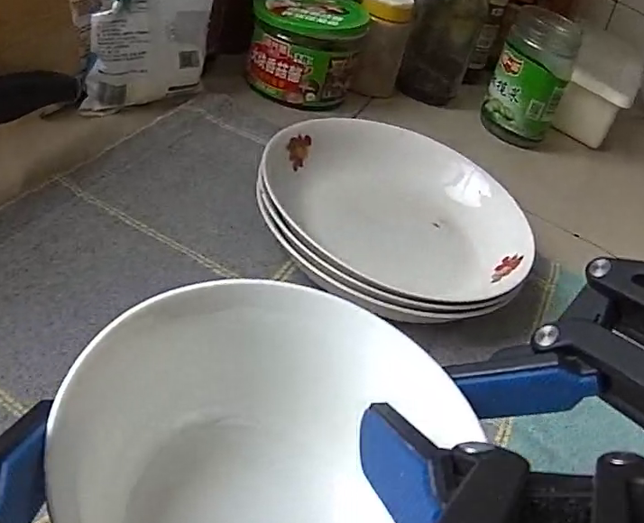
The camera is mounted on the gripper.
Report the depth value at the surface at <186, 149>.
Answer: 483mm
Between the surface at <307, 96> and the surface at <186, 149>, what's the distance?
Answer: 136mm
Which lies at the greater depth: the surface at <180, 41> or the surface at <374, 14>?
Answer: The surface at <374, 14>
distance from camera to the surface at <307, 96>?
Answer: 570mm
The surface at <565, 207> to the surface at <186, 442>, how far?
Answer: 491mm
